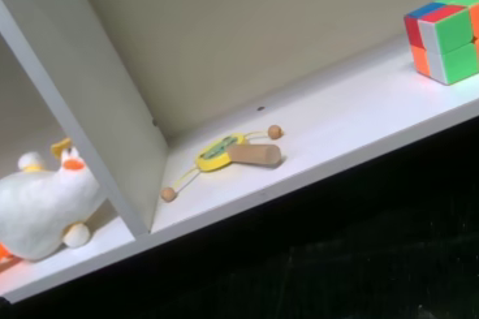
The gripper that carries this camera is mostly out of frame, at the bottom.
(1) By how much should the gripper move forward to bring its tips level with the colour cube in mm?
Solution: 242
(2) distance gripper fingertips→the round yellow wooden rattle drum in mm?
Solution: 275
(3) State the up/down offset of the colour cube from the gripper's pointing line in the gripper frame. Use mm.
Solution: 27 up
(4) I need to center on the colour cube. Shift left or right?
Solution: right
